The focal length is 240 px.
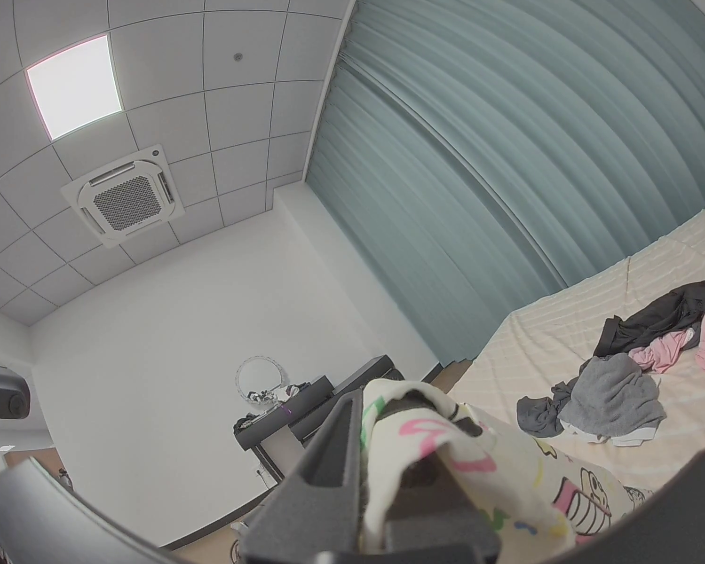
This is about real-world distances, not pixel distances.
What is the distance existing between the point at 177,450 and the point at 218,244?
234.8 cm

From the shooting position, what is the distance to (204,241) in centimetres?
274.4

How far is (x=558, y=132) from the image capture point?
0.869m

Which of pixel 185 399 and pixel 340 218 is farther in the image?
pixel 340 218

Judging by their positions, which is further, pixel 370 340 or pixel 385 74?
pixel 370 340

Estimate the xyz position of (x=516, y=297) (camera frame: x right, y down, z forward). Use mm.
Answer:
(1176, 123, 1543)

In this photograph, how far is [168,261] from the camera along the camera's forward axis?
2506 millimetres

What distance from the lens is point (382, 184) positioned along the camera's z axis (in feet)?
6.758

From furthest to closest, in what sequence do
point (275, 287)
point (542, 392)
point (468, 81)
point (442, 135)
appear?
1. point (275, 287)
2. point (442, 135)
3. point (468, 81)
4. point (542, 392)

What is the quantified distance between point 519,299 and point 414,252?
98.4 centimetres

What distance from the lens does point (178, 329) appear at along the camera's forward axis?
2283mm

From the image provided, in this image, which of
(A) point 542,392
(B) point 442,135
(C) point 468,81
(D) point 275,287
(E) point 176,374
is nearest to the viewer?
(A) point 542,392

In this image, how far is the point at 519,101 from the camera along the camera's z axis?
0.937 meters

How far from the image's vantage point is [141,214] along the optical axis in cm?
183.5

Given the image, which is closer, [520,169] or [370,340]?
[520,169]

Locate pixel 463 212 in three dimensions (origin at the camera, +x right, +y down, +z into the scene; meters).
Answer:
(0.790, -0.485, 1.582)

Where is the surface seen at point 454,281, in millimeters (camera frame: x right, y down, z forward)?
(857, 4, 1949)

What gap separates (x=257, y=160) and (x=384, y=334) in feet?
7.532

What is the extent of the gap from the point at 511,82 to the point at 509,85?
2.5 centimetres

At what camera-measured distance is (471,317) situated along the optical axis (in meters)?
1.985

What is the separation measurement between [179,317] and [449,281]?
2.764 meters

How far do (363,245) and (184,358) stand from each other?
229.4 centimetres

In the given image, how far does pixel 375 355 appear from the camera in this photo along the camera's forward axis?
8.882 feet
